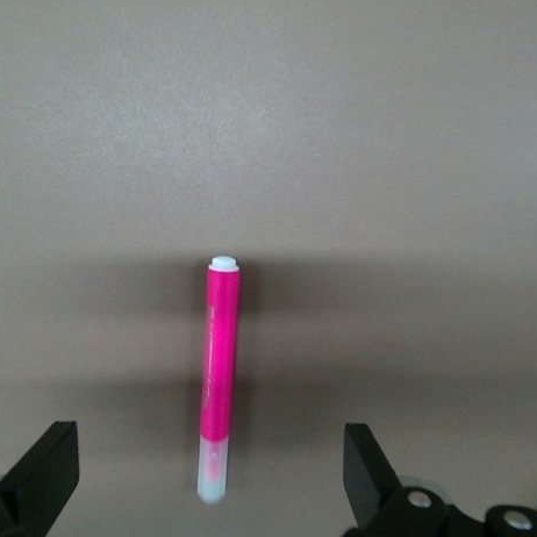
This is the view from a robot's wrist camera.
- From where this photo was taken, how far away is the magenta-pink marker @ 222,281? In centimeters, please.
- 21.6 centimeters
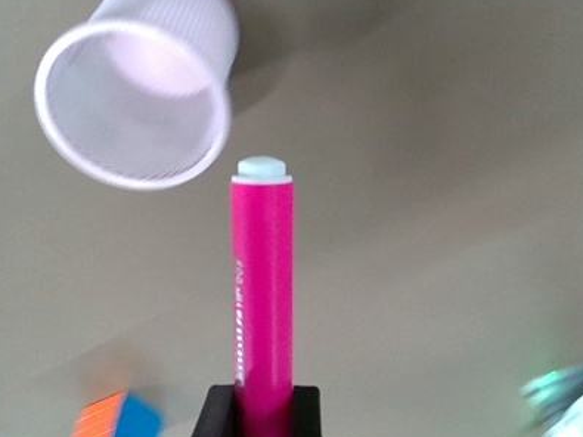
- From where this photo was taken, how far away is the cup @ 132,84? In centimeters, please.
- 35.3 centimeters
